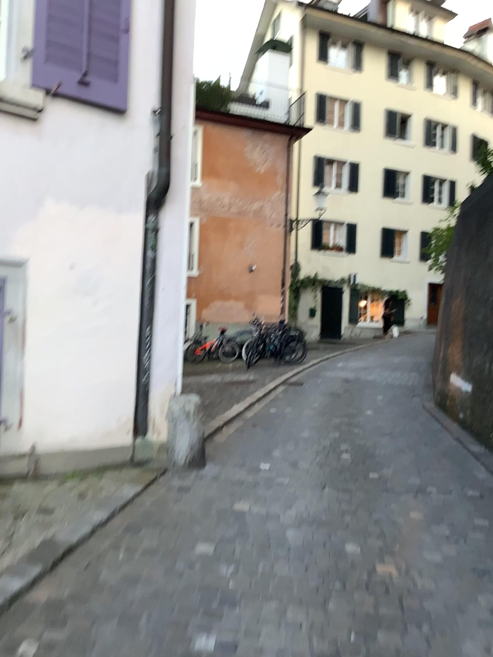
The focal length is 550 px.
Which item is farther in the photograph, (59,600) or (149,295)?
(149,295)

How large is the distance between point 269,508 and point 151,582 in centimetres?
119

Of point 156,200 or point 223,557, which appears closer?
point 223,557

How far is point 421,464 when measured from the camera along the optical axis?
4.65 meters

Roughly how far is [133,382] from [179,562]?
1.67m

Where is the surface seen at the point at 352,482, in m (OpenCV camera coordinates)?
(0.80, 1.22, 4.15)

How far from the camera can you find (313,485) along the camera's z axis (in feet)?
13.3

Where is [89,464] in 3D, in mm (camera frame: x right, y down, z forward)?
(-1104, 1016, 3885)

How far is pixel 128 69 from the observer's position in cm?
407

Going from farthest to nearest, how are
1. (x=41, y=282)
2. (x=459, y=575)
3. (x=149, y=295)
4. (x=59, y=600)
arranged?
(x=149, y=295) → (x=41, y=282) → (x=459, y=575) → (x=59, y=600)

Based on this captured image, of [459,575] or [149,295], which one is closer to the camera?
[459,575]

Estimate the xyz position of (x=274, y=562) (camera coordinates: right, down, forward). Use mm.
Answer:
(149, 1228, 2793)

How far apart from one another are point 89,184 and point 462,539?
335cm

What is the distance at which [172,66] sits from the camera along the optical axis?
430 cm

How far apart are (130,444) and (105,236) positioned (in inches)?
61.0

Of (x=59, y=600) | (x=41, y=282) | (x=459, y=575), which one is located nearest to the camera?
(x=59, y=600)

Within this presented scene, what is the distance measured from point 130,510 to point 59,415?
35.3 inches

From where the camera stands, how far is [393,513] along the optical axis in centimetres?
357

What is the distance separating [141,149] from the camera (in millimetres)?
4156

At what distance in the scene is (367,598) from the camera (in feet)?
8.16

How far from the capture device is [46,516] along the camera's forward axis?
3104 mm

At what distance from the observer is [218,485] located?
391 cm

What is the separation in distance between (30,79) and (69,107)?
29 centimetres
